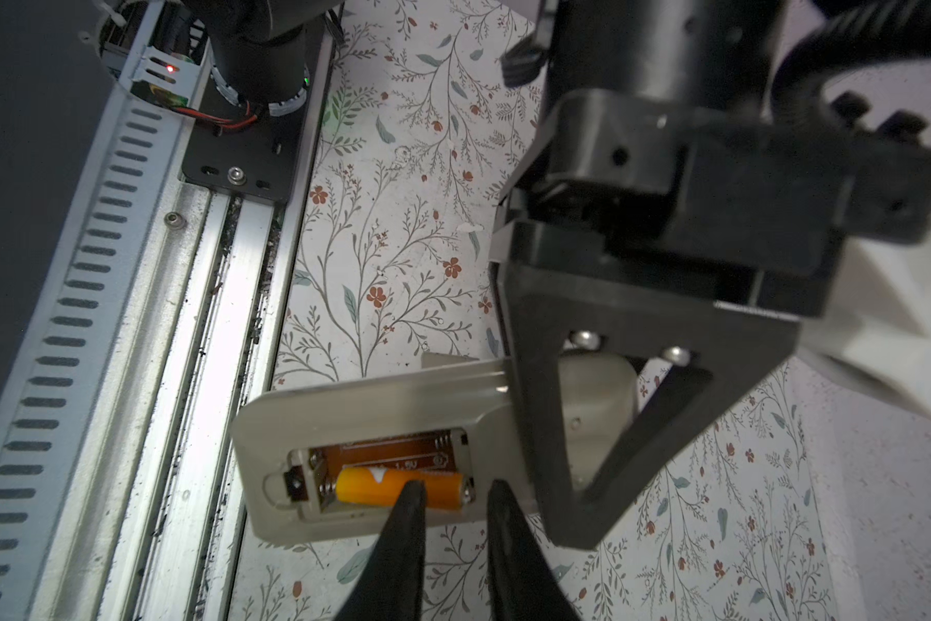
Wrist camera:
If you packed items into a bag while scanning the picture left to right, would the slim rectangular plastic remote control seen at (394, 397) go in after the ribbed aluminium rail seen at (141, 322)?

yes

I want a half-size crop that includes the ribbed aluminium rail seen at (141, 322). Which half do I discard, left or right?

right

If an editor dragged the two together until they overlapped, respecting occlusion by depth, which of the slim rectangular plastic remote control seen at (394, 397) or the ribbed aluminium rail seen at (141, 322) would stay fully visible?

the slim rectangular plastic remote control

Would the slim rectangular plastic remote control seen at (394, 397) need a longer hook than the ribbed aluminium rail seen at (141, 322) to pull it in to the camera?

no

